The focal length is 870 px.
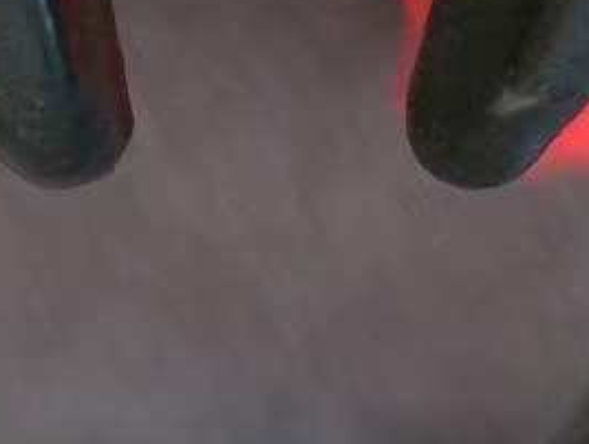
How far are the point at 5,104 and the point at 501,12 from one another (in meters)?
0.044

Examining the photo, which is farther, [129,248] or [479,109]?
[129,248]

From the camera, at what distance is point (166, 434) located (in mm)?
447

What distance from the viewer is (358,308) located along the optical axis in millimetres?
419

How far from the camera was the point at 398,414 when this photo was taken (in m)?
0.479

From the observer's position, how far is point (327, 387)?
0.449 metres

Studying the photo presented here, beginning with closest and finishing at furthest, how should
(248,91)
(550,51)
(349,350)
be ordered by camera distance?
(550,51)
(248,91)
(349,350)

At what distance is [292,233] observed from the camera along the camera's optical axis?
1.271 ft

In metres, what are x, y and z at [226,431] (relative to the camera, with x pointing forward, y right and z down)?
(0.455, -0.036, 0.110)

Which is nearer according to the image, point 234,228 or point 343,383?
point 234,228

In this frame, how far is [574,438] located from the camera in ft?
1.798

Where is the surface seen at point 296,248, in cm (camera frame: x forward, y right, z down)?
(39.2, 0.1, 1.2)

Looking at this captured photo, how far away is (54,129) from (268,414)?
1.272ft

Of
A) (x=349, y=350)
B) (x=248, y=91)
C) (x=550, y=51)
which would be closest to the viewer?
(x=550, y=51)

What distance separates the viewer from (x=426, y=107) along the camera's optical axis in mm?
97

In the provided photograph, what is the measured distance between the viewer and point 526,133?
85mm

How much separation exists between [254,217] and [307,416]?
0.134 m

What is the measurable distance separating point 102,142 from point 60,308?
1.017ft

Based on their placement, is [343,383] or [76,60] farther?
[343,383]

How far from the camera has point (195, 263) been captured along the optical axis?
0.385 m

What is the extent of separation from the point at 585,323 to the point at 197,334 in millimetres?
211

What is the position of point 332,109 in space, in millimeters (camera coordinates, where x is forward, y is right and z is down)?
(370, 16, -47)

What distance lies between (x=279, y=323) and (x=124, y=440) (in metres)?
0.107
